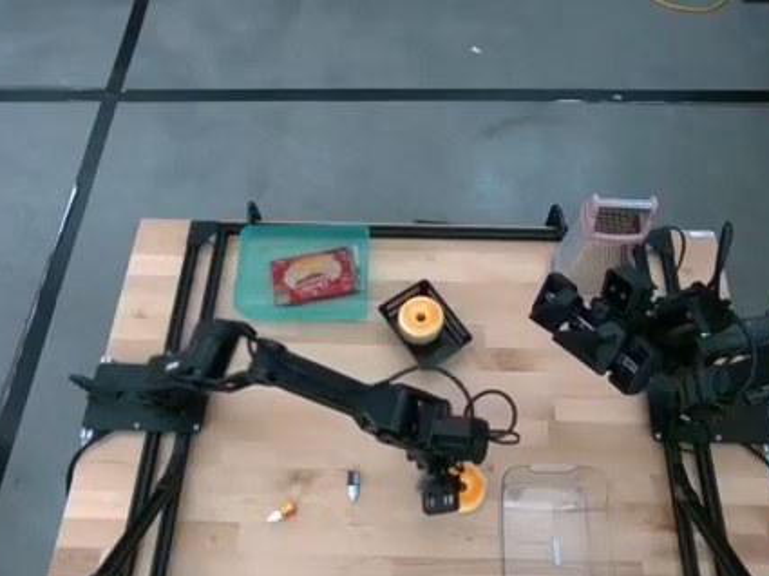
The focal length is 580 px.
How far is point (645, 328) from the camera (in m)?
0.700
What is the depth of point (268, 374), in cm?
68.6
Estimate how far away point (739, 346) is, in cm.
73.0
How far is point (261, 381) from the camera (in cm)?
69.2
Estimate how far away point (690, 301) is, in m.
0.668
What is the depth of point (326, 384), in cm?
72.1
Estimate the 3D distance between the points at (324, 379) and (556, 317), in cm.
29.5
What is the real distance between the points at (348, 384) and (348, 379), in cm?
0.7
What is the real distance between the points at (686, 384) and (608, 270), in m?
0.362
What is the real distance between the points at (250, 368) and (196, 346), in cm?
8.2
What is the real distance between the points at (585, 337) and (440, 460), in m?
0.333
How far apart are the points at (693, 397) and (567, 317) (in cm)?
33.9
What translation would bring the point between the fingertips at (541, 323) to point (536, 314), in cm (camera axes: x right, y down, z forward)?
-0.2, -1.1, 2.2
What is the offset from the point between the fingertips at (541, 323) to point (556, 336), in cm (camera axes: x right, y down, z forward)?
1.2, 1.4, -2.0
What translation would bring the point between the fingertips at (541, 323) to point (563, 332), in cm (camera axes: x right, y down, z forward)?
2.0, 1.0, -1.9
